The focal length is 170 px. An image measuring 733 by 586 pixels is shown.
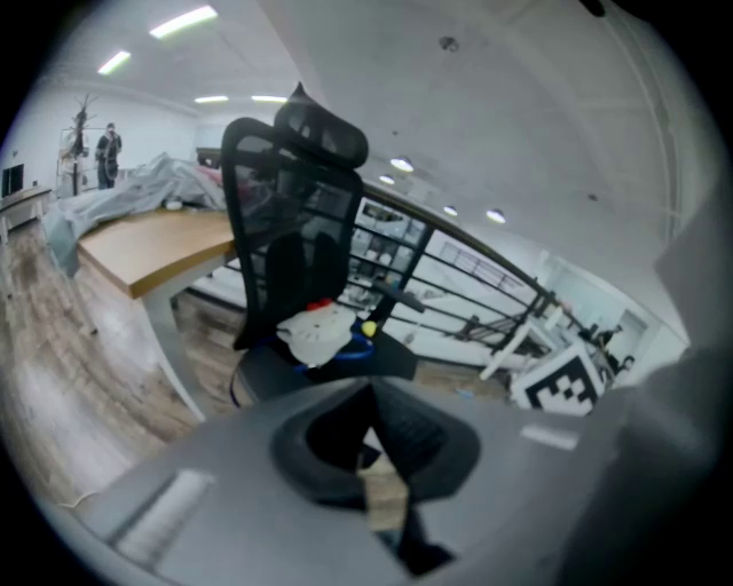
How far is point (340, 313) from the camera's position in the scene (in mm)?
585

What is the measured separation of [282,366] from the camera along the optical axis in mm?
253

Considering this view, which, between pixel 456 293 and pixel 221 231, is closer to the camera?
pixel 221 231

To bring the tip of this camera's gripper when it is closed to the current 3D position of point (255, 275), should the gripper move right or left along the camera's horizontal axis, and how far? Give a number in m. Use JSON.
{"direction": "left", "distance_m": 0.266}

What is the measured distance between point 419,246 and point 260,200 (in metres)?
0.902

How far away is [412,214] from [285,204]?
74.1cm

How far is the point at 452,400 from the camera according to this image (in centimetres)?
6.5

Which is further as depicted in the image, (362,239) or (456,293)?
(456,293)

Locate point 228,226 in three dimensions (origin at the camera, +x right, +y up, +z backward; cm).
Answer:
(-35.7, 17.3, -35.0)

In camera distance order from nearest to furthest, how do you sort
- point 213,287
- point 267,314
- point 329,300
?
point 267,314 < point 329,300 < point 213,287

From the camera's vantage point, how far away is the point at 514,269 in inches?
43.42

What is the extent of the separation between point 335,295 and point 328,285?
7.9cm

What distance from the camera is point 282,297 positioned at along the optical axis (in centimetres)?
45.2

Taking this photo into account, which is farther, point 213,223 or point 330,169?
point 330,169

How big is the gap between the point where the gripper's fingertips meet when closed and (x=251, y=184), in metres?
0.411

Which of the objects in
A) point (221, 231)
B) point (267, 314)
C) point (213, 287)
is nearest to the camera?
point (221, 231)

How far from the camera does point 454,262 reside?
117.7 cm

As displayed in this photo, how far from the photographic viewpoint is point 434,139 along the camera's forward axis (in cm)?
289.2

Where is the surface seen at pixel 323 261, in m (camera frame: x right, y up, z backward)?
(-0.154, 0.110, -0.568)

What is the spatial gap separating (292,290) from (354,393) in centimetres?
45.2

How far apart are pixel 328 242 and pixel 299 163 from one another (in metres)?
0.258

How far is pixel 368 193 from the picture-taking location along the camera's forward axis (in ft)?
2.755

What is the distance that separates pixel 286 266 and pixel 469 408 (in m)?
0.474

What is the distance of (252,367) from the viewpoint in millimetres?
228

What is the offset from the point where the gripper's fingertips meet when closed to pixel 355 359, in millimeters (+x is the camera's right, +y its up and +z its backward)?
(-53, -170, -448)

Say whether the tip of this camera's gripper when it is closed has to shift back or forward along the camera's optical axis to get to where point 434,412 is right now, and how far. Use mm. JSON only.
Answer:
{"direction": "back", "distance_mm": 51}

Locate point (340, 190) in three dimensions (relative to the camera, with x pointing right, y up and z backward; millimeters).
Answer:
(-94, 348, -523)
